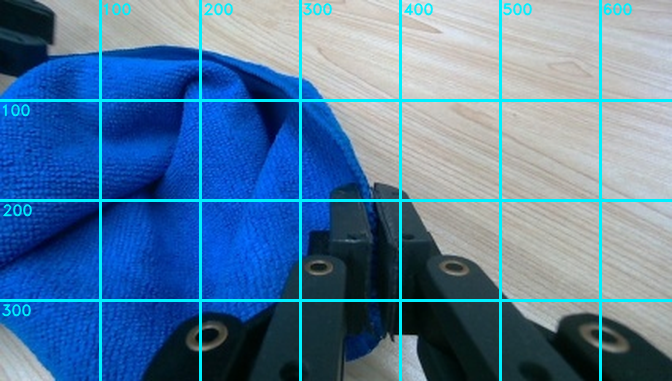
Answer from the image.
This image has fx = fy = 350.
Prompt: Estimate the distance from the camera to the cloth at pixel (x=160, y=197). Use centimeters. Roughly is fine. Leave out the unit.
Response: 14

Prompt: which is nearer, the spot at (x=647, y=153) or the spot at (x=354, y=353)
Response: spot at (x=354, y=353)

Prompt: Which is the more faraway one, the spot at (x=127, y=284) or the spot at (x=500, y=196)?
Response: spot at (x=500, y=196)

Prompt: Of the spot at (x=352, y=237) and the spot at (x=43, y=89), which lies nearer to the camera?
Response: spot at (x=352, y=237)

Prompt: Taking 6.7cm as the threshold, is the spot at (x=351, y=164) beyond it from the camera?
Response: yes

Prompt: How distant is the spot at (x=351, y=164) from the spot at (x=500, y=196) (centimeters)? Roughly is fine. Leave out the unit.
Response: 7

